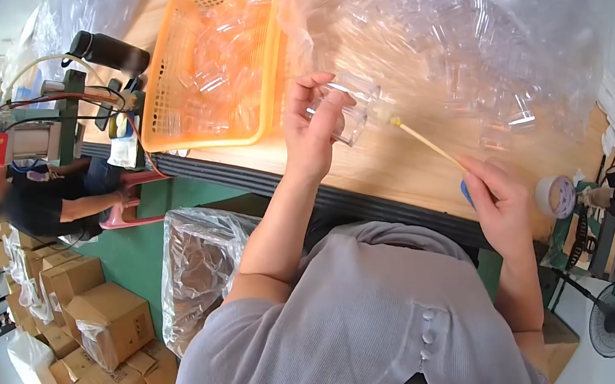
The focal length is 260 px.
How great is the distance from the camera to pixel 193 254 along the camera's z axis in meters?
0.779

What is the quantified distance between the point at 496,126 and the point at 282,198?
41.5cm

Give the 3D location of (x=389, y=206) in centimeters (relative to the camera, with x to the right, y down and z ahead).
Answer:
(14.4, 2.5, 43.8)

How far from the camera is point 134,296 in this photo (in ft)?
5.931

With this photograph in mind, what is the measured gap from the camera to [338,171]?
47.1cm

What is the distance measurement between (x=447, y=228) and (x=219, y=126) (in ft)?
1.591

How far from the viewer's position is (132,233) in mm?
1655

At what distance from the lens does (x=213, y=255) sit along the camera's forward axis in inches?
32.89

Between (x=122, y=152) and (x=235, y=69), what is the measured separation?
367 millimetres

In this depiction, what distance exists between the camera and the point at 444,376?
0.151 metres

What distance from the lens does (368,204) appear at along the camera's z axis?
1.460ft

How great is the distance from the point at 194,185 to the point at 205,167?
92.2 cm

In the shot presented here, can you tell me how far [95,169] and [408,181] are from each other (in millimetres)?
1234

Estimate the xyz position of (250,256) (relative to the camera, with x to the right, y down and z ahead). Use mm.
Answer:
(-83, 93, 362)

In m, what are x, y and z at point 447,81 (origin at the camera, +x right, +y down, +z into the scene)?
(0.246, -0.205, 0.386)

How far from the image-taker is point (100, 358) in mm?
1151

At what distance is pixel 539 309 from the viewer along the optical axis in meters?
0.228
